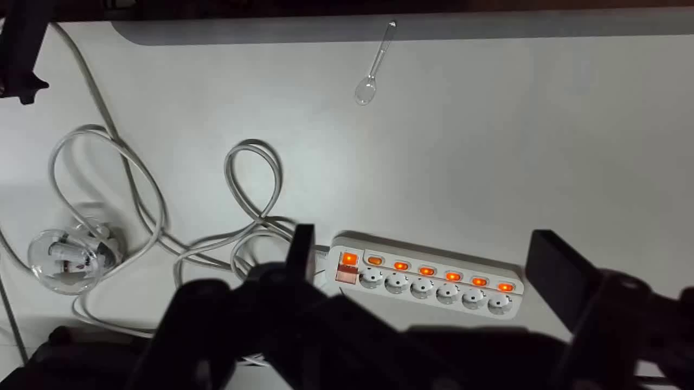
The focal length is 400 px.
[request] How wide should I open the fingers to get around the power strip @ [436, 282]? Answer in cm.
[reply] approximately 9.2 centimetres
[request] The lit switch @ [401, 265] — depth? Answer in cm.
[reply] approximately 63.1 centimetres
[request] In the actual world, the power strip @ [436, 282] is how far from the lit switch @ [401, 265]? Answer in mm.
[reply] approximately 63 millimetres
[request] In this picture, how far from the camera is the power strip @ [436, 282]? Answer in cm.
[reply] approximately 63.6 centimetres
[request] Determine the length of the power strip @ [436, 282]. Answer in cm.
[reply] approximately 31.9 centimetres
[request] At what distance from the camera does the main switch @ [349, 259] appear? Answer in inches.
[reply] approximately 25.0 inches
